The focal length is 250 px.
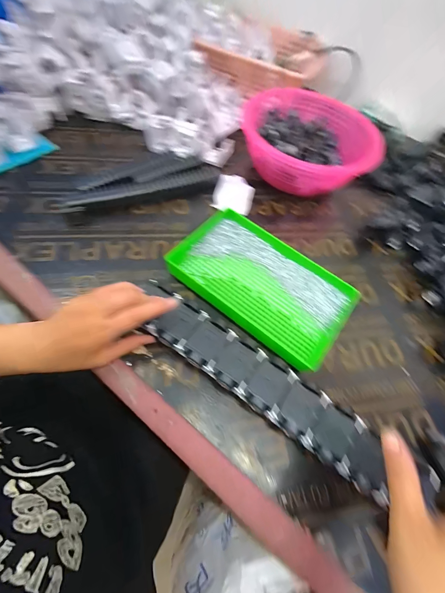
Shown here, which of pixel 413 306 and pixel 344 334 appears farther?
pixel 413 306

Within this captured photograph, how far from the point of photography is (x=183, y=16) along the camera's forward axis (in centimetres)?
57.0

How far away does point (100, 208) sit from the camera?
42.1 cm

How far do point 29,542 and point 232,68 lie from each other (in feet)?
2.607

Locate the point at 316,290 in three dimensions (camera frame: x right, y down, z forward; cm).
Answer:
(14.3, -1.0, 38.4)

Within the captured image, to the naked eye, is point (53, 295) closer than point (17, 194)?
Yes

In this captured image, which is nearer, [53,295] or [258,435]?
[258,435]

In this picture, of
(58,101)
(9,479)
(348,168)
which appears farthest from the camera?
(58,101)

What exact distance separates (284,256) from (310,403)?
22.0cm

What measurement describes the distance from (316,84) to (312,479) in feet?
2.441

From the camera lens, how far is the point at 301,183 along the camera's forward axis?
464 mm

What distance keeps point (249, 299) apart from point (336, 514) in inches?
10.40

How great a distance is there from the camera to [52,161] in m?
0.477

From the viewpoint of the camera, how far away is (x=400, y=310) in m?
0.408

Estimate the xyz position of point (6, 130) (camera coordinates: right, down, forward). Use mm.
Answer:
(-404, -311, 476)

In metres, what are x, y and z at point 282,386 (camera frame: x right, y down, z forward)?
(0.069, 0.103, 0.290)

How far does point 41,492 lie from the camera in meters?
0.225

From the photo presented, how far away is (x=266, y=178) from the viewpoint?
47.9cm

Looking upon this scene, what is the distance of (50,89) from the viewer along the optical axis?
1.616 feet

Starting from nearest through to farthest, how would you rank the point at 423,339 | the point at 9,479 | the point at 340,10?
1. the point at 9,479
2. the point at 423,339
3. the point at 340,10

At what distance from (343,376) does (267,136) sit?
463mm

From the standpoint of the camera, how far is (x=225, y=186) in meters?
0.488

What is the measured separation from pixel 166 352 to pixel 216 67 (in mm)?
612
